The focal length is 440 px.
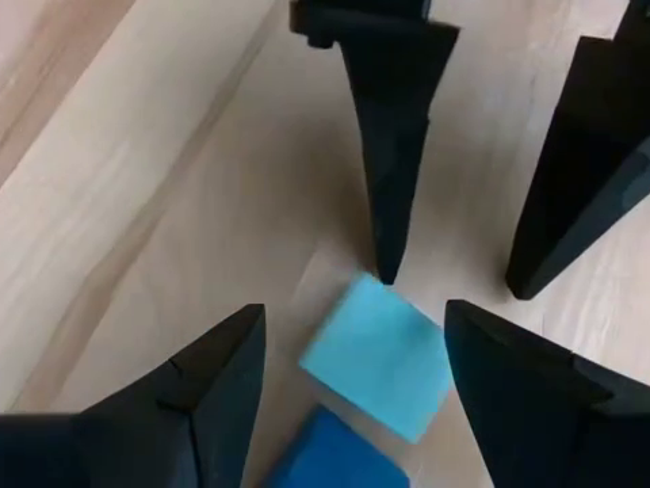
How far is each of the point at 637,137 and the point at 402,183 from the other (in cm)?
5.3

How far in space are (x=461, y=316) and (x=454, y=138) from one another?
0.251 feet

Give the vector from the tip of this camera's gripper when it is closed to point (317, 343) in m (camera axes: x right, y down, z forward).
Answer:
(-0.009, 0.007, 0.009)

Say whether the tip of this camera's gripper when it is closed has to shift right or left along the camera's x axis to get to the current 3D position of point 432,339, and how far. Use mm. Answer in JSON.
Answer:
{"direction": "right", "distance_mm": 22}

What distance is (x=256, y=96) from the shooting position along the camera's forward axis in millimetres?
147

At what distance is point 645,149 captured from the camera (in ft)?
0.329

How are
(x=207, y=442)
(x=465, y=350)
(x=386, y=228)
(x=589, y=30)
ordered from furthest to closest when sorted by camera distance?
(x=589, y=30) → (x=386, y=228) → (x=465, y=350) → (x=207, y=442)

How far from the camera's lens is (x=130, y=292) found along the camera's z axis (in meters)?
0.126

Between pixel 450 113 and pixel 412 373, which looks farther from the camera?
pixel 450 113

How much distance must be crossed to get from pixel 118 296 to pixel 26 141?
58mm

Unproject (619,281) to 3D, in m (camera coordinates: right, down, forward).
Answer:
(0.096, 0.012, 0.145)

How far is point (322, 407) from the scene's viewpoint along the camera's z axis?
0.396ft

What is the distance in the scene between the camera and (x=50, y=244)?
0.416ft

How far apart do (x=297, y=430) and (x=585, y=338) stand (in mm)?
94

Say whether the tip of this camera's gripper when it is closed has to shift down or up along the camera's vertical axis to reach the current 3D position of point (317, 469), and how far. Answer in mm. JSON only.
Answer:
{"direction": "down", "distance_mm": 35}

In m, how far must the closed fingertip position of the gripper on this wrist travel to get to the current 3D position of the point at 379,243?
0.025

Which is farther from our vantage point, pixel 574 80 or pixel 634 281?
pixel 634 281

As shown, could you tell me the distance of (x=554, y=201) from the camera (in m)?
0.122

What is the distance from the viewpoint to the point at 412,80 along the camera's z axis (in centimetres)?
9.0

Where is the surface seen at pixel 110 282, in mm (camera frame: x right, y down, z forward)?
(-63, 11, 126)

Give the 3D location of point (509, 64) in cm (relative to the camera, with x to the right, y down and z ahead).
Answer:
(6.7, -6.5, 16.2)

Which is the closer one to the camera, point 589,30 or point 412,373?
point 412,373

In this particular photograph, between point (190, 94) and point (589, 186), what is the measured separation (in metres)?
0.121

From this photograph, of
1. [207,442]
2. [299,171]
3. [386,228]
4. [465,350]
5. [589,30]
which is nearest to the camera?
[207,442]

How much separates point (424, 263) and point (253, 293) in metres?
0.054

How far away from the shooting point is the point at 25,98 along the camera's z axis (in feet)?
0.450

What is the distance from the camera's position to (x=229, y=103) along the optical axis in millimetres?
145
